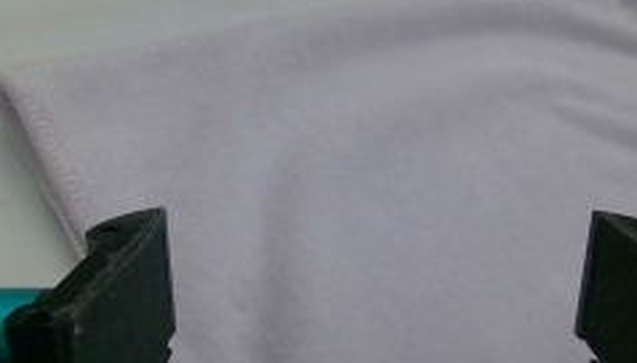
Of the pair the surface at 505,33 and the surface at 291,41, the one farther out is the surface at 505,33.
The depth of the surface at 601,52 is 0.333 meters.
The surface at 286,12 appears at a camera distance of 0.277 meters.
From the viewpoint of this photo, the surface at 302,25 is 0.273 meters away.
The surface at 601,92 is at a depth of 0.299 meters.
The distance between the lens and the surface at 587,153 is 0.257 meters.
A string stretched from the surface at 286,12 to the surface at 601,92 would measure 0.165 meters.
